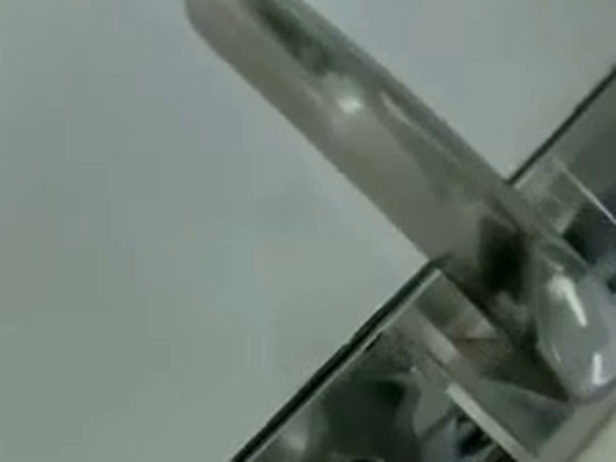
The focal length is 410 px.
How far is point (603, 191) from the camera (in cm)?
13.7
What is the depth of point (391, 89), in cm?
7.6
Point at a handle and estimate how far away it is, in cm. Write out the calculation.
Pixel: (515, 270)
Edges: (372, 200), (446, 127)
Span in pixels = sqrt((446 - 372)**2 + (200 - 127)**2) = 104 px
Actual span ~ 2.0 cm
Distance from the camera = focal length * actual span / span in pixels = 410 * 2.0 / 104 = 7.9 cm
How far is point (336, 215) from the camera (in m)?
0.143
